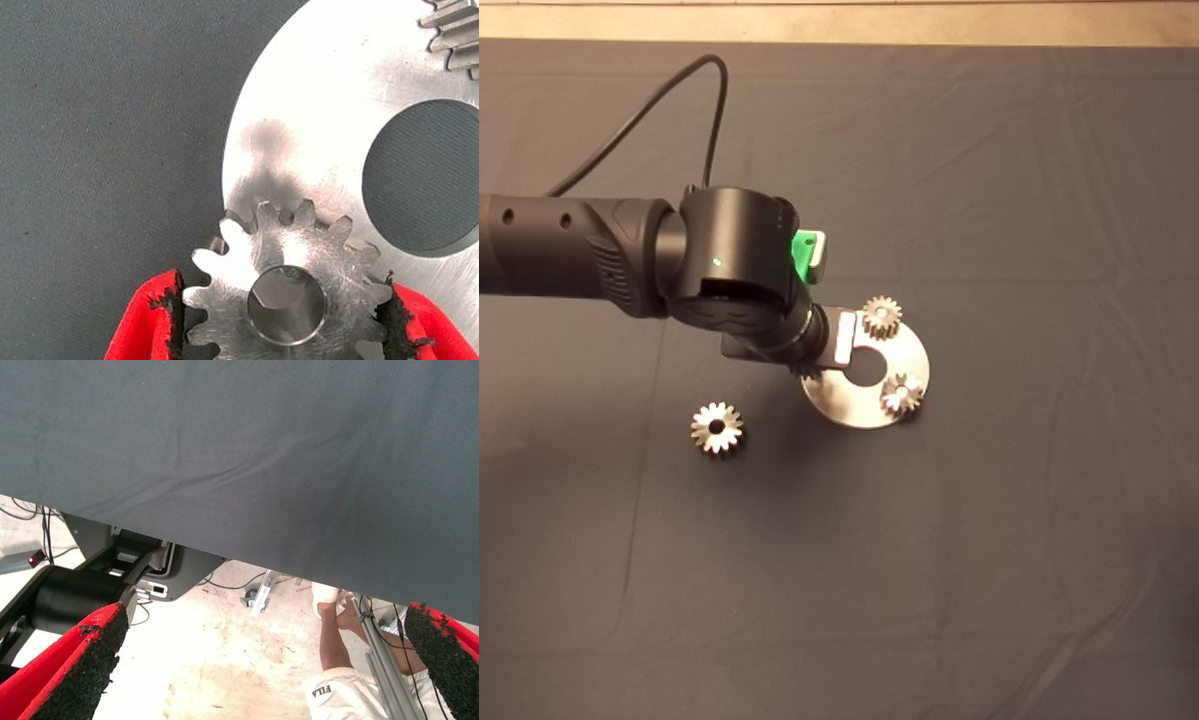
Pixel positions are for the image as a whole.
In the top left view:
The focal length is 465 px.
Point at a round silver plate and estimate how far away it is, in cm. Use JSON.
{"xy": [325, 128], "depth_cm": 14.3}
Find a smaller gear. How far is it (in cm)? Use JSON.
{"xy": [288, 301], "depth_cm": 9.4}
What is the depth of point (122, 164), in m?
0.145
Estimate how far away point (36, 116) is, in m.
0.141
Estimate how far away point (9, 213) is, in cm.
14.4
